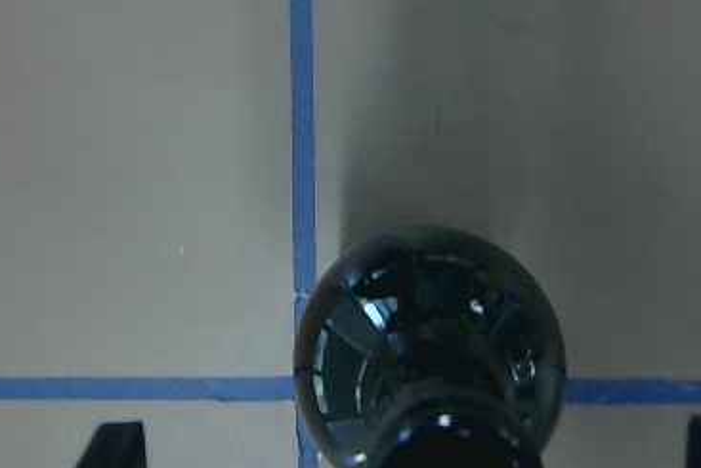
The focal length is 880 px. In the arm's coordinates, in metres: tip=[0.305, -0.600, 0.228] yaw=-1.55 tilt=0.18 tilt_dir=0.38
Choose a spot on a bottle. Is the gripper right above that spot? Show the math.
Bottle: at (426, 350)
Spot straight below the gripper: (409, 440)
Error right in the picture ≈ 0.003 m
Error up in the picture ≈ 0.012 m
Picture right, in the arm's axes = (cos(yaw), sin(yaw)) = (cos(-1.55), sin(-1.55)) = (0.021, -1.000)
Picture up, in the arm's axes = (-sin(yaw), cos(yaw)) = (1.000, 0.021)
Move = error right × picture right + error up × picture up = 0.003 × (0.021, -1.000) + 0.012 × (1.000, 0.021) = (0.012, -0.003) m
New position = tip + move = (0.305, -0.600) + (0.012, -0.003) = (0.317, -0.603) m
Length of the move = √(0.012² + (-0.003)²) = 0.012 m
Lined up (within 0.02 m)? 0.012 < 0.02, so yes
